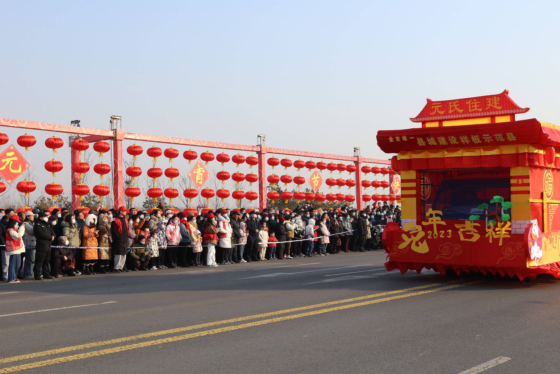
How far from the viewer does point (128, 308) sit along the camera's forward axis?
9.85 metres

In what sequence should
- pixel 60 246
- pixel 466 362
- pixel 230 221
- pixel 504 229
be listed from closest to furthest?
pixel 466 362
pixel 504 229
pixel 60 246
pixel 230 221

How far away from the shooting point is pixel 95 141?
2142 centimetres

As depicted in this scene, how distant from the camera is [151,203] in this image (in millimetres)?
43524

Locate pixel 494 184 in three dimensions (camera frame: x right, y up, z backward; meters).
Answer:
(4.46, 0.05, -12.54)

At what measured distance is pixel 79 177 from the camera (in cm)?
2082

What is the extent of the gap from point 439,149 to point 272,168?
49.4 feet

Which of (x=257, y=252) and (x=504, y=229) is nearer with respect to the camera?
(x=504, y=229)

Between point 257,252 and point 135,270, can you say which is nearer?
point 135,270

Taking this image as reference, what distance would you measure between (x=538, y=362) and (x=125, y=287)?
9.37 metres

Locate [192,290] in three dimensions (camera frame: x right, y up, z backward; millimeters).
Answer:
(-1738, -2058, -12166)

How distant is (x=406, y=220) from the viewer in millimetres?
13066

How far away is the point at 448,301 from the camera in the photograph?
985 cm

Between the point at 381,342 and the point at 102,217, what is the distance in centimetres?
1276

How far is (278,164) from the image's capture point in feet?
89.3

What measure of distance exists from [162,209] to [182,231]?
8.95 metres

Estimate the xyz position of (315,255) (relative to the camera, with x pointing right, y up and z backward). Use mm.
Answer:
(1438, -2788, -24859)

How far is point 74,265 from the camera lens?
55.8 feet

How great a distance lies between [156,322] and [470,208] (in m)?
7.18

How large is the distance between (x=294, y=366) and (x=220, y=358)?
83 cm

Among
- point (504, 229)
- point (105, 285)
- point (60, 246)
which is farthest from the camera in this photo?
point (60, 246)

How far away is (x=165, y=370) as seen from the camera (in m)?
5.84

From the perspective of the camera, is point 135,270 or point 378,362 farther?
point 135,270
